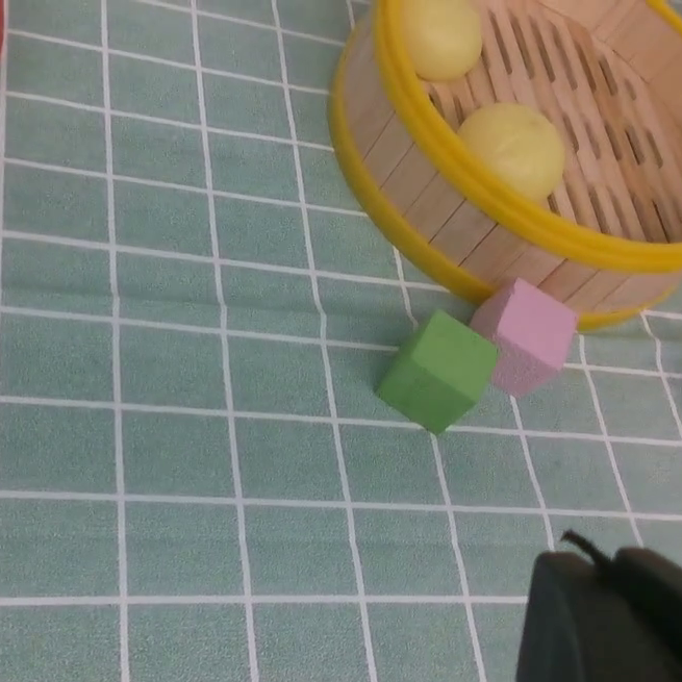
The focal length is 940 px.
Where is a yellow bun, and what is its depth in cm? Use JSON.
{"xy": [508, 133], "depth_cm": 45.2}
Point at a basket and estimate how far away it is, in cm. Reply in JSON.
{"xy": [601, 60], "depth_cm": 57.2}
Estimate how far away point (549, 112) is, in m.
0.534
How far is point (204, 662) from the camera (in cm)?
34.7
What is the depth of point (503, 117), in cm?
45.8
